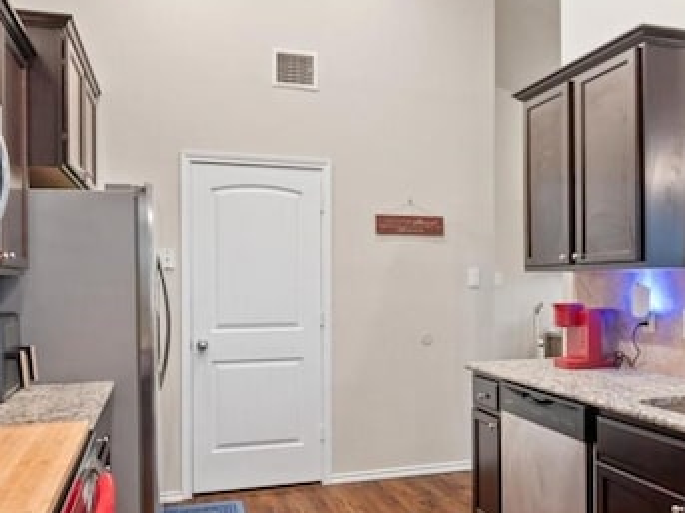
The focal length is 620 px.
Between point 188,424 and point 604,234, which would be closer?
point 604,234

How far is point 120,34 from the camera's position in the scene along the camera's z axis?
3856 mm

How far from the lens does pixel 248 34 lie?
4067mm

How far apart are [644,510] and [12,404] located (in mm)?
2262

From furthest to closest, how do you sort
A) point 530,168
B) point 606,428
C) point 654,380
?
point 530,168 → point 654,380 → point 606,428

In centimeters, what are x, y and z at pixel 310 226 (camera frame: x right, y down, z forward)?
(-21, -20, 411)

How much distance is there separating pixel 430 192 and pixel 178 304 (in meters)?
1.86

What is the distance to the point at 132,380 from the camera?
9.24ft

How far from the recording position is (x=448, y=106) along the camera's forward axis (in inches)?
174

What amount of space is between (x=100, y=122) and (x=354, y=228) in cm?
171

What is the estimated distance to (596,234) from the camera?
2.76 metres

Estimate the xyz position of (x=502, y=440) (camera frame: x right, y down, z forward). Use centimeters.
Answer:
(76, 87, 290)

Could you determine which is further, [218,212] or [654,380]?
[218,212]

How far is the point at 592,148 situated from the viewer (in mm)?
2787

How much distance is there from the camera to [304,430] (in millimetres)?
4067

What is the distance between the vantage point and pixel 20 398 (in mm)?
2397

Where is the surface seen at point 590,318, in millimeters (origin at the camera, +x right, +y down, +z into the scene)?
(1215, 305, 3012)

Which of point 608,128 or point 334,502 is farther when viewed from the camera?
point 334,502

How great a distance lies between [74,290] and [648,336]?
2640mm

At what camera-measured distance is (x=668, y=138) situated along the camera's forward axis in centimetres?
253

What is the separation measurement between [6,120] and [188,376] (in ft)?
6.38

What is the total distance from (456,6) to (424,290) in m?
2.04

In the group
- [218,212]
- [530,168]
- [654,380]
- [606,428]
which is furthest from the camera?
[218,212]
